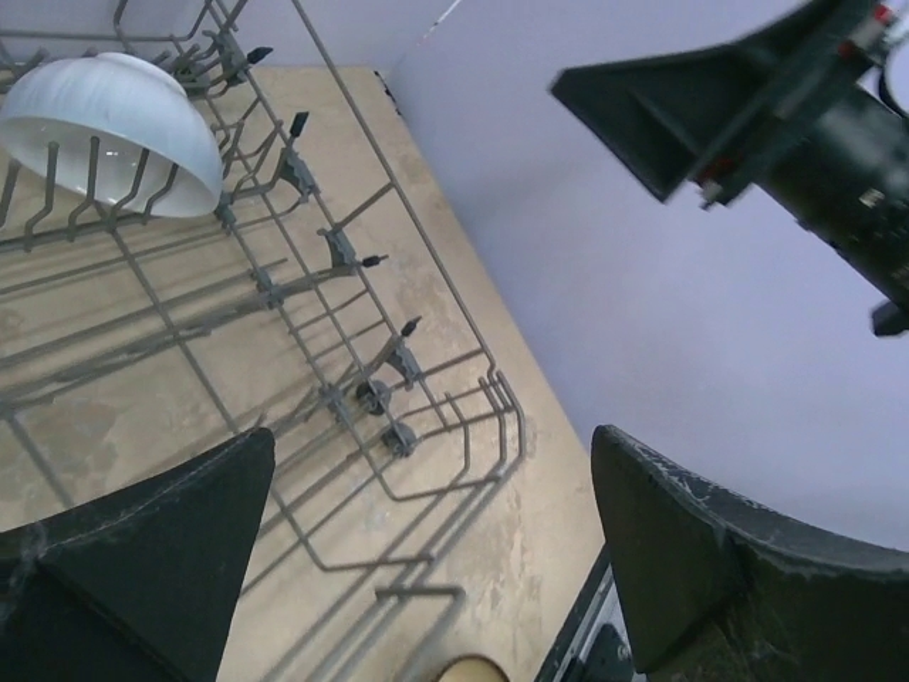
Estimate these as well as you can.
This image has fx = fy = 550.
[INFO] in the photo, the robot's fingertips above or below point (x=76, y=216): below
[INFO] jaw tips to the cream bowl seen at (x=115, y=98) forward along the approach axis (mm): 212
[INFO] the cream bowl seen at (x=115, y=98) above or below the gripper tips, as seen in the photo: above
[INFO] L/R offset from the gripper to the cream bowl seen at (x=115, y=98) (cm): left 17.4
